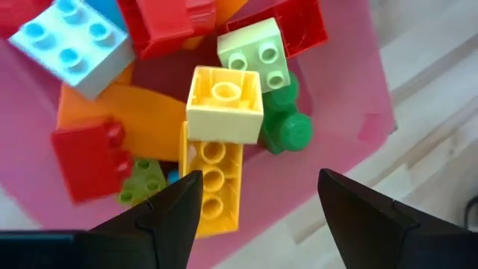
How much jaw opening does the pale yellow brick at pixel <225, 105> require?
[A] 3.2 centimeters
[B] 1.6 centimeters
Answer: A
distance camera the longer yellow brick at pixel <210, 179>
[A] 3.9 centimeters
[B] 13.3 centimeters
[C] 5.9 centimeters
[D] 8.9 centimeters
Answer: B
